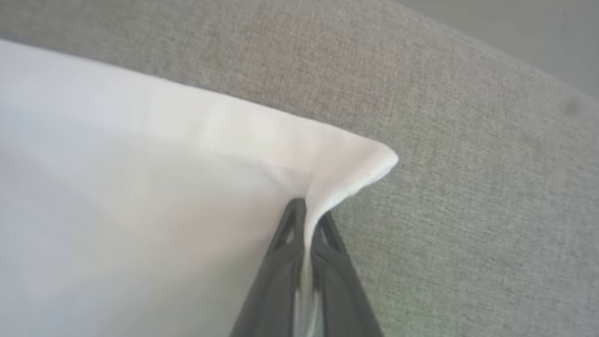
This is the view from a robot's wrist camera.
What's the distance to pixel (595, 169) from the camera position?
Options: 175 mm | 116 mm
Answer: 116 mm
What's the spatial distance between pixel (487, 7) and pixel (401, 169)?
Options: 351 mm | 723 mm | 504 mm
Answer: 504 mm
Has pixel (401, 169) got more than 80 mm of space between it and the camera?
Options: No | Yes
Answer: Yes
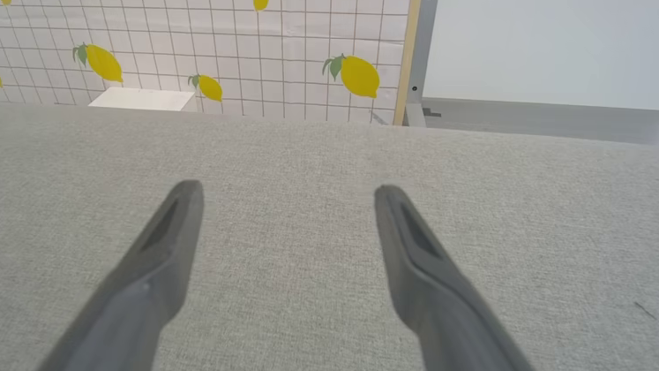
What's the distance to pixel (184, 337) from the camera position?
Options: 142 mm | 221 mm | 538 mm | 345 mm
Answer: 221 mm
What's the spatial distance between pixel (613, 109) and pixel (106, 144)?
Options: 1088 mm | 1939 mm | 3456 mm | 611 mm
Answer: 1088 mm
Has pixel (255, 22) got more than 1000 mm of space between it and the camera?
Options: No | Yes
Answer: No
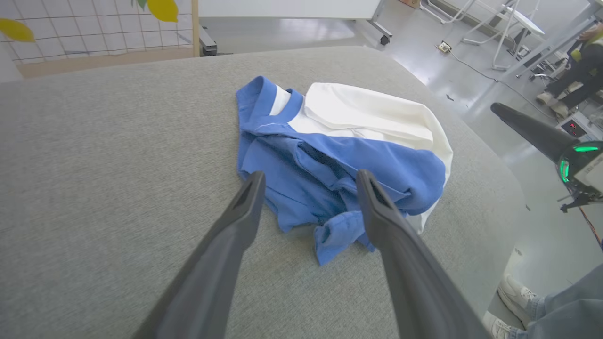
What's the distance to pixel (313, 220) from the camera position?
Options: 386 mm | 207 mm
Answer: 207 mm
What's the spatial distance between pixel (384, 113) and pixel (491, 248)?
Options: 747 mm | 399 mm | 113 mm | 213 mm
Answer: 213 mm
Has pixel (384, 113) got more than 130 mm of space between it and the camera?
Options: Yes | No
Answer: Yes
